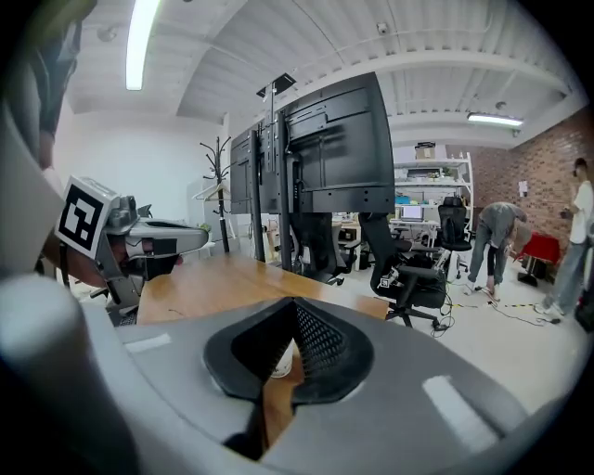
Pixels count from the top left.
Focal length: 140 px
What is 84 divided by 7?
12

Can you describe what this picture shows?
A fisheye view from a gripper shows a workspace with a table, the backs of large screens on a stand, office chairs, shelves and a few people.

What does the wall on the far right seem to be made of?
Brick

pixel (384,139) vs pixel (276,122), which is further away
pixel (276,122)

